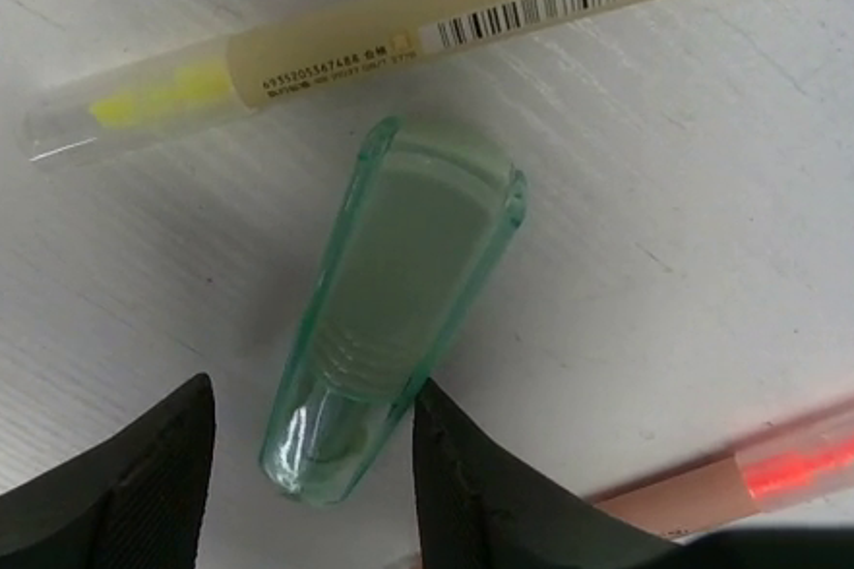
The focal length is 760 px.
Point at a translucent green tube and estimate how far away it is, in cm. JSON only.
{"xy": [384, 310], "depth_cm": 12.7}
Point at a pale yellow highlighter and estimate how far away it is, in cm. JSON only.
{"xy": [442, 10], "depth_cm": 10.3}
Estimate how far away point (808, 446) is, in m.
0.135
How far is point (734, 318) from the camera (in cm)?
12.8
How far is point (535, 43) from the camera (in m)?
0.110
